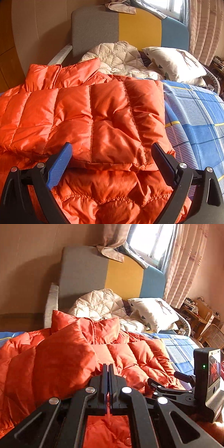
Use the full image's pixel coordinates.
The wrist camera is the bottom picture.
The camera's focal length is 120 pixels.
Compare the depth of the surface at (155, 366) and the surface at (100, 399). Which is farther?
The surface at (155, 366)
i need the depth for the surface at (66, 299)
Measure in millimetres. Roughly is fine. Spell it out.
Eight hundred ten millimetres
What's the z-distance of the surface at (162, 254) from the camera, in millimetres? Roughly is fine. Spell it out.
One thousand eighty millimetres
Could you estimate how far the surface at (35, 323) is from the camera, in millimetres? Roughly is fine. Spell it out.
One thousand thirty millimetres
Checking: how far is the surface at (188, 308) from my camera right now, in millimetres? Roughly is fine. Spell it out.
One thousand five hundred twenty-five millimetres
Quick one: depth of the surface at (183, 377), in millimetres? Roughly is fine. Spell it out.
Two hundred thirty-three millimetres
What's the length of the vector from the surface at (183, 377) to the surface at (188, 308), in millimetres? Roughly is fine. Spell it out.
One thousand seven hundred fifty-four millimetres
